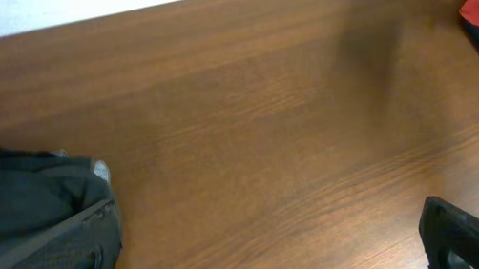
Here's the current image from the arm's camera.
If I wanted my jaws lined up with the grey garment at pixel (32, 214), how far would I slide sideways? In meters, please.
Left: 0.204 metres
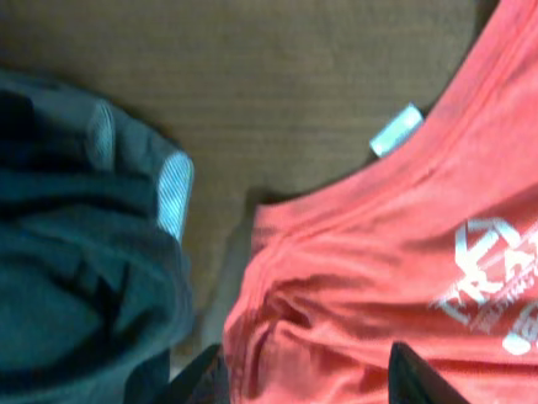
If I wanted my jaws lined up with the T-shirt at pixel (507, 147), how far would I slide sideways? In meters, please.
Right: 0.116 metres
